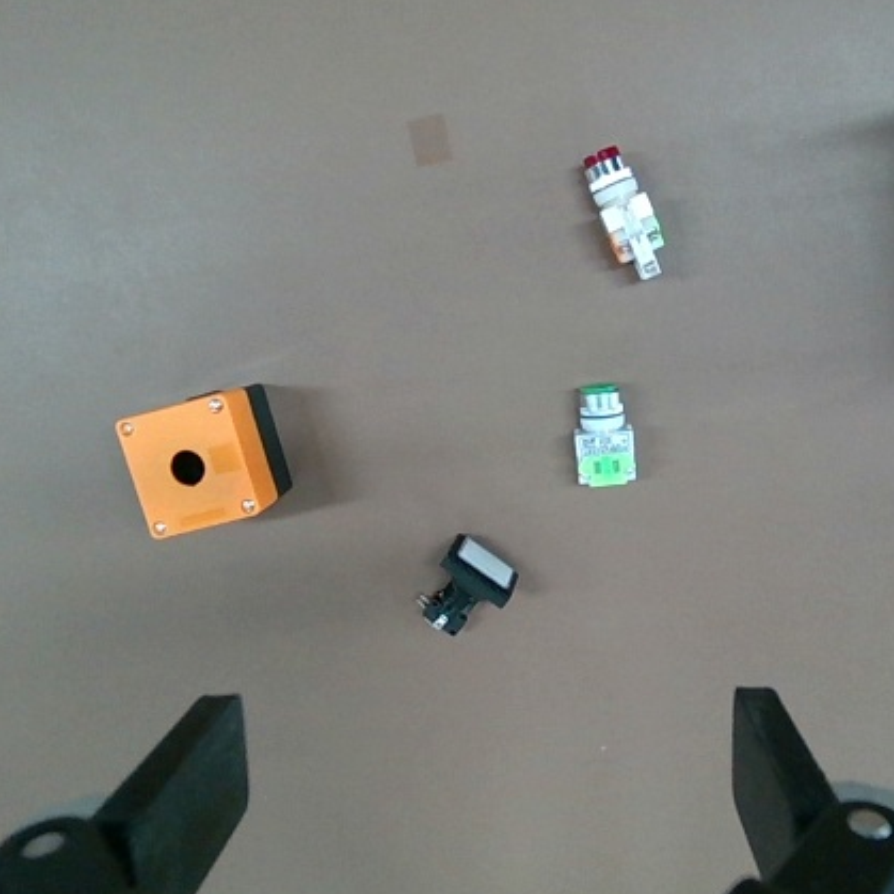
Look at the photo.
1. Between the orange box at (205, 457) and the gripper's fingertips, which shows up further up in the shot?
The orange box at (205, 457).
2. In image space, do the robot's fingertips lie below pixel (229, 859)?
No.
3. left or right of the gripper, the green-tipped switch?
right
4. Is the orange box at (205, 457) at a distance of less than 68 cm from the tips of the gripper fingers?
Yes.
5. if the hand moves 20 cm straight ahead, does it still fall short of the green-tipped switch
Yes.
